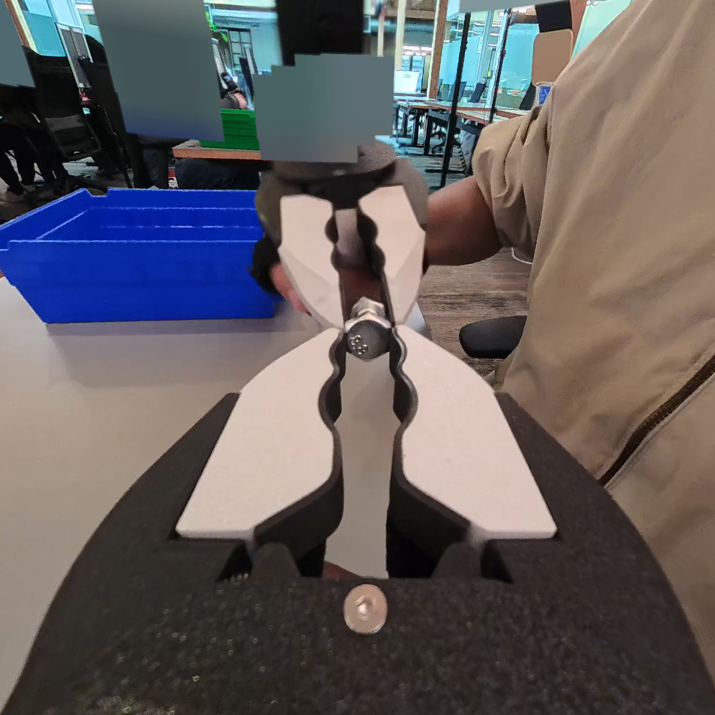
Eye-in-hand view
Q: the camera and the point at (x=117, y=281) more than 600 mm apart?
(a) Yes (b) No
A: b
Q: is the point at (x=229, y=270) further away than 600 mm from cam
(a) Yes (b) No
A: b
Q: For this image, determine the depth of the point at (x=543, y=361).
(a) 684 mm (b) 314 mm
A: b
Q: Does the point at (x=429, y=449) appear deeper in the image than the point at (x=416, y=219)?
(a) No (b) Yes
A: a
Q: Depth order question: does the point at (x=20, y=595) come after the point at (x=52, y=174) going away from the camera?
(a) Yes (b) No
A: b
